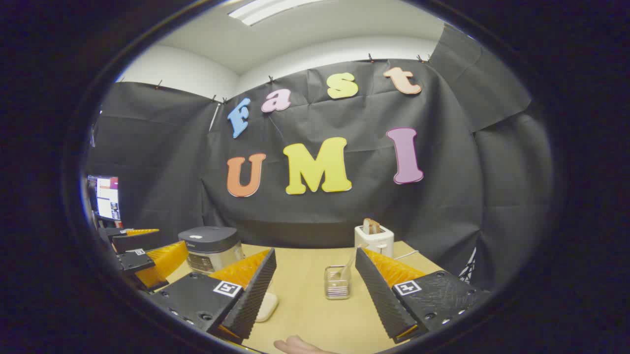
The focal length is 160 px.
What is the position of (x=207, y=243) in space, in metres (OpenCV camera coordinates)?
(-0.343, 0.189, 0.421)

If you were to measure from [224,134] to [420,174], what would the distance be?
1.347 m

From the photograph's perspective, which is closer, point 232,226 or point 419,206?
point 419,206

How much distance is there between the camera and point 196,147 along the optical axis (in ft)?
3.254

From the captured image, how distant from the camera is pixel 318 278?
1.680ft

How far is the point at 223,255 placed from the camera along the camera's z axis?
0.450 meters

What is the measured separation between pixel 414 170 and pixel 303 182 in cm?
55.7

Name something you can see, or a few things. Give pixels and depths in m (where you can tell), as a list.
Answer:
- wire chopstick holder (337, 282)
- pale wood-grain counter (315, 305): 0.341 m

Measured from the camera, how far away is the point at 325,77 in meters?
0.822

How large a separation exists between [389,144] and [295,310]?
2.716 feet

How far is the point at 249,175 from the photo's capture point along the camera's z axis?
95.8 centimetres

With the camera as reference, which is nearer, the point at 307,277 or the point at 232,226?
the point at 307,277

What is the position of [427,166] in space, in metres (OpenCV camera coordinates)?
(0.544, -0.135, 0.612)

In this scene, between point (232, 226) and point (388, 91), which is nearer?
point (388, 91)

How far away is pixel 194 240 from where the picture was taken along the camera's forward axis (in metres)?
0.421

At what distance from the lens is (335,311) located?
0.990 feet

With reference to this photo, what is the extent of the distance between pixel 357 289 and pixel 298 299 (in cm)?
18.6

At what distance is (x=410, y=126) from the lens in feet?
2.057
